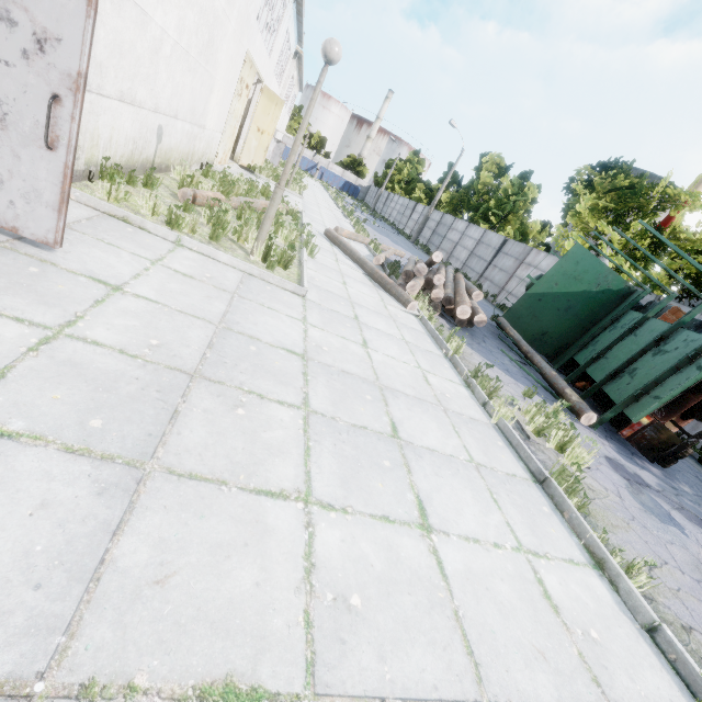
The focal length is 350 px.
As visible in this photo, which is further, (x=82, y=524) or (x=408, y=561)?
(x=408, y=561)

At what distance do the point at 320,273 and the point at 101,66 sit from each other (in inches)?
182

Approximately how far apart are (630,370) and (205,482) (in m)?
9.35

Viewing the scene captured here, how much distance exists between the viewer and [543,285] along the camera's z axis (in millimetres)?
11734

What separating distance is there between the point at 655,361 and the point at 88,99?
1119 cm

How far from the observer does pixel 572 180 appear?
2025 cm

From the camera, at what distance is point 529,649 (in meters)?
2.22

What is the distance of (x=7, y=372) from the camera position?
215 centimetres

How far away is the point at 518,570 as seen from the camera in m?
2.78

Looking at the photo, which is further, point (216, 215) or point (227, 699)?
point (216, 215)

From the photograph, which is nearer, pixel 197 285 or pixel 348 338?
pixel 197 285

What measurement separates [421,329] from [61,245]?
6.19 metres

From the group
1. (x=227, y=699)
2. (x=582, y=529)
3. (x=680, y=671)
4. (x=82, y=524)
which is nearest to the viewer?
(x=227, y=699)

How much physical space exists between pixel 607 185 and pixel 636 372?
15.5 meters

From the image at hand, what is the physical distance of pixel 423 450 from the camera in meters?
3.62

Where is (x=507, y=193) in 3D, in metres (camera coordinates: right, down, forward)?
(12.29, -12.38, 27.61)

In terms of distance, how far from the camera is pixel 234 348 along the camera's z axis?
140 inches

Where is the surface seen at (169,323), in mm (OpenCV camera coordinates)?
(-1760, -271, 3402)

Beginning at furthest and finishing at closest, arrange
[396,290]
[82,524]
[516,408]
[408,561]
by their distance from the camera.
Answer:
[396,290] → [516,408] → [408,561] → [82,524]

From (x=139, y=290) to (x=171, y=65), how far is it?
20.6 feet

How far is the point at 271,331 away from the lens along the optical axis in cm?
426

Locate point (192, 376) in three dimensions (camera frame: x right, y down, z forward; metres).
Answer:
(-1.31, 0.21, 2.90)

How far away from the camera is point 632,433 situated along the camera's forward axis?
7152 millimetres
